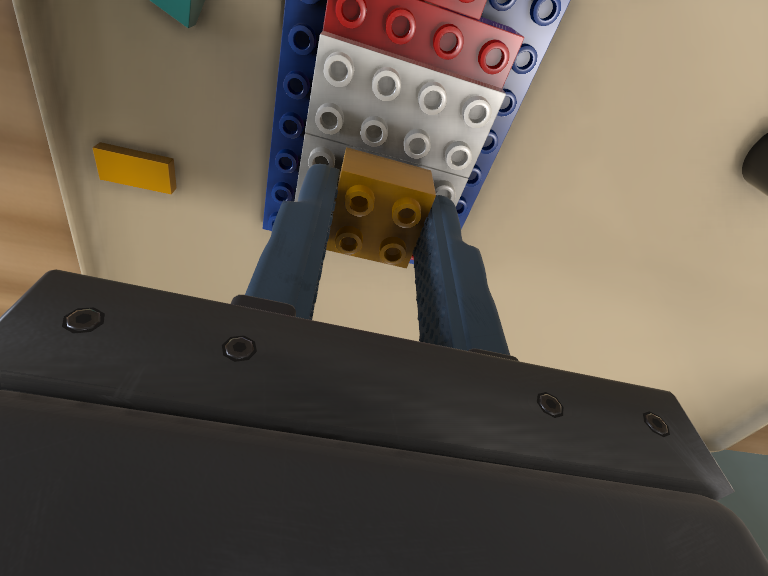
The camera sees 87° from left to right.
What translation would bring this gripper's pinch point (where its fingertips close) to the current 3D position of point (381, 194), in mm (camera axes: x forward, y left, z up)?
(-17, -1, 0)

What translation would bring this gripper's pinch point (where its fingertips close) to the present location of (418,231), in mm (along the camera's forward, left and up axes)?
(-7, -14, -11)

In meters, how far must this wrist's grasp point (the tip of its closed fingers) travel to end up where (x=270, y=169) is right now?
0.063

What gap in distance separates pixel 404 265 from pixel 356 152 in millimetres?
44

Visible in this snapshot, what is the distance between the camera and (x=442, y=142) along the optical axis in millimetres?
148

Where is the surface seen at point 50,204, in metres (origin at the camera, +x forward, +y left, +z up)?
(0.207, 0.170, 0.043)

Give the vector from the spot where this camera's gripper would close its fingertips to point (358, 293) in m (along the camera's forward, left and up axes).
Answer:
(0.090, 0.013, -0.034)

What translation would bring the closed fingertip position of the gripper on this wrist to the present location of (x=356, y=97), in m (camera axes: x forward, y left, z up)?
(-0.011, 0.007, 0.034)

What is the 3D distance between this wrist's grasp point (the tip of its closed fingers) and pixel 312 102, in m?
0.041

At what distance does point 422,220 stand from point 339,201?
2.9 cm

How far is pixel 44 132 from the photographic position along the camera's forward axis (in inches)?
7.23

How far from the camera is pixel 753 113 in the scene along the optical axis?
17.1 cm

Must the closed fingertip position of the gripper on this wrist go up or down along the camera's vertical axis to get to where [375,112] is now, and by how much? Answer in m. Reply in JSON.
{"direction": "up", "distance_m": 0.030}

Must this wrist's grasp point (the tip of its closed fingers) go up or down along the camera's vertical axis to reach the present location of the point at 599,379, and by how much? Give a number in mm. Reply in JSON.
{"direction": "down", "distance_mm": 48}

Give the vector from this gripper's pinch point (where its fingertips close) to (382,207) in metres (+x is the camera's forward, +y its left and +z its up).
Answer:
(-0.013, -0.002, -0.004)

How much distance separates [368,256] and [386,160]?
34mm

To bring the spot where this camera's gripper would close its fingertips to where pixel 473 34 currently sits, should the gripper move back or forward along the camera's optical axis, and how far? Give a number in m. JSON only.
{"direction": "back", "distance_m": 0.018}

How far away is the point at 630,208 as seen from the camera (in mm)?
201

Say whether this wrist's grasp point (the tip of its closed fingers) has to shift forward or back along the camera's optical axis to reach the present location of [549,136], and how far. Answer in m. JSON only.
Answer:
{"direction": "forward", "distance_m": 0.029}

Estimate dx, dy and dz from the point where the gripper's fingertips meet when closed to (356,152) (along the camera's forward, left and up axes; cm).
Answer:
(-0.8, 0.7, 1.6)
